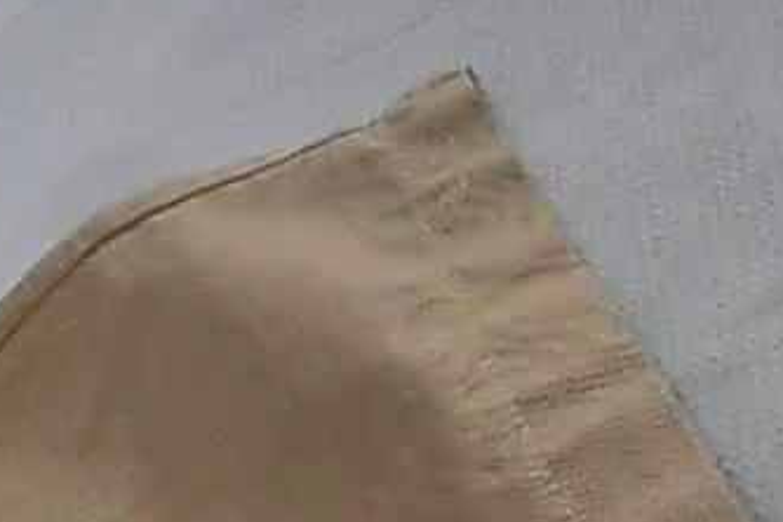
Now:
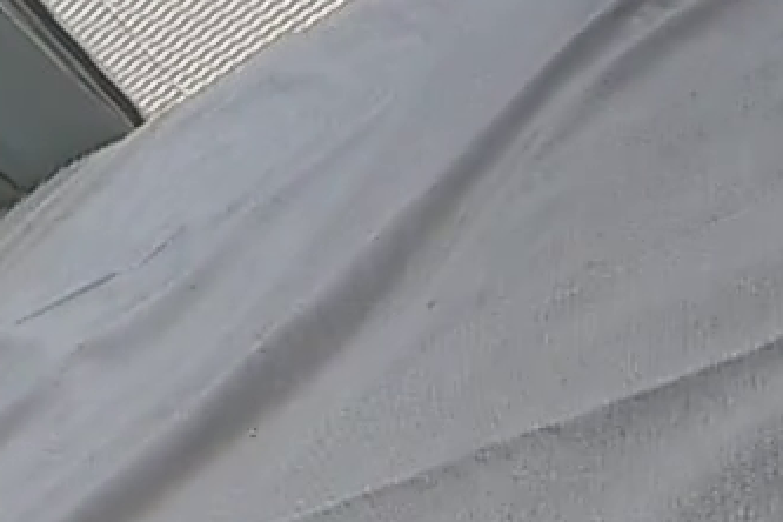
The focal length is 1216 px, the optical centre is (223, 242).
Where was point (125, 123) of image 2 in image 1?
out of view
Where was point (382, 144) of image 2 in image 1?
out of view
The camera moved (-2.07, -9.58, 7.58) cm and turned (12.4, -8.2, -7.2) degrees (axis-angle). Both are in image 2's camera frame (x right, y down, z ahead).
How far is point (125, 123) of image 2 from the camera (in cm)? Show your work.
Same point in image 1: out of view, so can't triangulate
Depth by eye ≈ 130.0 cm
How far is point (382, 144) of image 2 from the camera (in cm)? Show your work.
Same point in image 1: out of view, so can't triangulate
Depth by eye ≈ 69.2 cm
